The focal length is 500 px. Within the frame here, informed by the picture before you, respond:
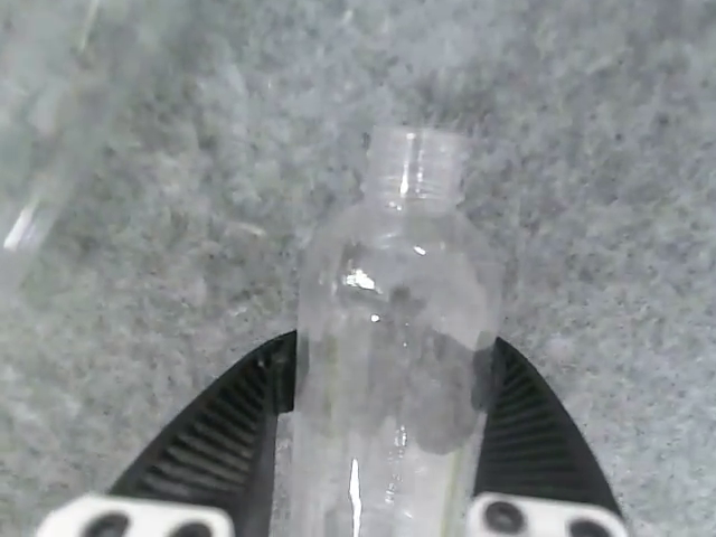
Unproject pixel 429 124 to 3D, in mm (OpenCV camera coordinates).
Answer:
(14, -33, 113)

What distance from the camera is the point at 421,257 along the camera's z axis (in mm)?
116

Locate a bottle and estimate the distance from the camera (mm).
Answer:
(395, 280), 117 mm

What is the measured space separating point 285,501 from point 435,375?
0.058 metres

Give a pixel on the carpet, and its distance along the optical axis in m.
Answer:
(616, 169), 0.120 m

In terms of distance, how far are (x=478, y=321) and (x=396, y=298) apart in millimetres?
22

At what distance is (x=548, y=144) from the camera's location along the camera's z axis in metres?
0.117

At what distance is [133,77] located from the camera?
106mm

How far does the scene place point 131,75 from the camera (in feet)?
0.348

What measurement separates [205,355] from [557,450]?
0.283ft

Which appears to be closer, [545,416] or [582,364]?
[545,416]

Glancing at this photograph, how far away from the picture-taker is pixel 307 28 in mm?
105

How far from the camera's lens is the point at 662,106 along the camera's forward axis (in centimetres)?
11.6

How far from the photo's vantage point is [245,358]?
0.379 ft

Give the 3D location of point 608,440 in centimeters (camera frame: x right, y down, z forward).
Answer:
(7.1, 5.0, 15.0)

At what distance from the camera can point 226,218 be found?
0.118 meters

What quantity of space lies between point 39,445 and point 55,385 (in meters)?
0.021

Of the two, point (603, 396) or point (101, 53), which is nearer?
point (101, 53)

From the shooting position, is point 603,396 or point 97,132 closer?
point 97,132
